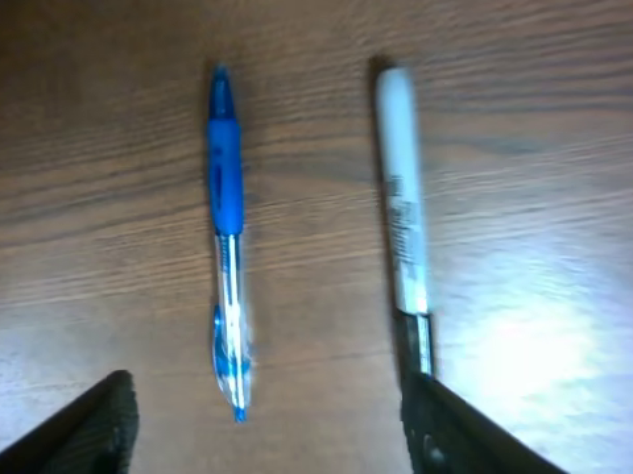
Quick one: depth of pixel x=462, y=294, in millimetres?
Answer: Roughly 174 mm from the viewpoint.
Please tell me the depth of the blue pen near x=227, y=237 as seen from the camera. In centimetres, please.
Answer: Depth: 16 cm.
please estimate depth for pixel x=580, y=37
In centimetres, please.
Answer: Maybe 15 cm.
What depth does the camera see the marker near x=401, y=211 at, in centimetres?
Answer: I'd say 15 cm.
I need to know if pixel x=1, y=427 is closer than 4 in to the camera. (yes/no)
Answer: No.
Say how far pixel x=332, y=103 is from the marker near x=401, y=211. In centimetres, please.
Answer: About 4 cm, straight-line.
